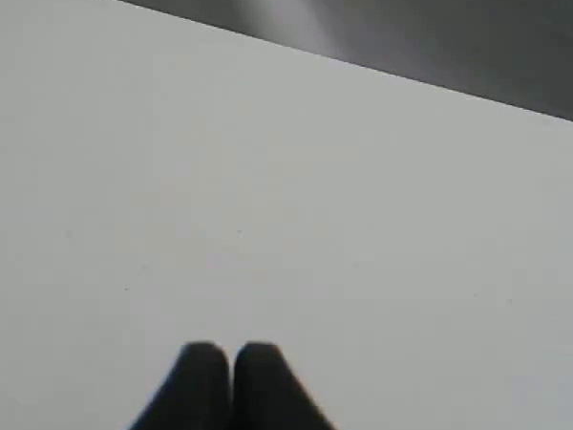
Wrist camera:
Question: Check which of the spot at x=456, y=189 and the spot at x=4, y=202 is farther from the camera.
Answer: the spot at x=456, y=189

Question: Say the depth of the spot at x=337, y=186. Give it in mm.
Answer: 549 millimeters

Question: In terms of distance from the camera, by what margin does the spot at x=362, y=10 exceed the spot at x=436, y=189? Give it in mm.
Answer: 730 millimeters

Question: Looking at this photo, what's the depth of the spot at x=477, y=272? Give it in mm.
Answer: 512 millimeters

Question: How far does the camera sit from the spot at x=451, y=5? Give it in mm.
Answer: 1311 millimeters

